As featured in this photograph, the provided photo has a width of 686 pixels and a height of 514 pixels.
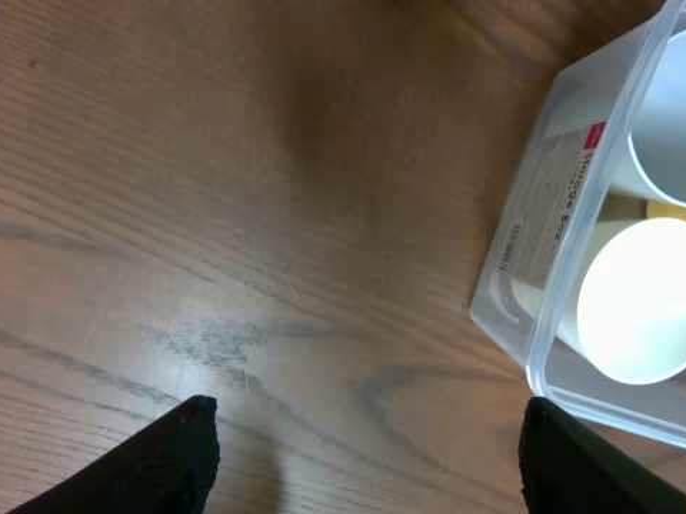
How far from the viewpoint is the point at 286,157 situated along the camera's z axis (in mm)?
259

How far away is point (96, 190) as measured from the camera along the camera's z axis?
0.814ft

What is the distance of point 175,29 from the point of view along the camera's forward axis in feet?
0.794

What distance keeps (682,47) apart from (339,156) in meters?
0.169

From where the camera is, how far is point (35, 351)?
0.255 meters

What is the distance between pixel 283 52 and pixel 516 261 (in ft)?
0.546

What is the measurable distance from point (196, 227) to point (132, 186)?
39 mm

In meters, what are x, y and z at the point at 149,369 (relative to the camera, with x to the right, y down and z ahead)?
(-0.109, 0.063, 0.265)

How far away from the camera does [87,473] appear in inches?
2.54

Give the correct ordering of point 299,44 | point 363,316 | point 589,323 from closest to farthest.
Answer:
point 589,323 → point 299,44 → point 363,316

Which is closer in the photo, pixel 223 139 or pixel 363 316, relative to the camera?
pixel 223 139

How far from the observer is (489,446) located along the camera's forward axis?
0.302 metres

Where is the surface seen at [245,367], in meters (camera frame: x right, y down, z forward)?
(-0.057, 0.064, 0.272)

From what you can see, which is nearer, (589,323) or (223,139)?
(589,323)

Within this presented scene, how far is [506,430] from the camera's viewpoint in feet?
0.991

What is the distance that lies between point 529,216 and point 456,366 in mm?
108

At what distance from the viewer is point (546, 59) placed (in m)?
0.270

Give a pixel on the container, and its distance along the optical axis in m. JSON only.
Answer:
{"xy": [530, 271], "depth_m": 0.214}
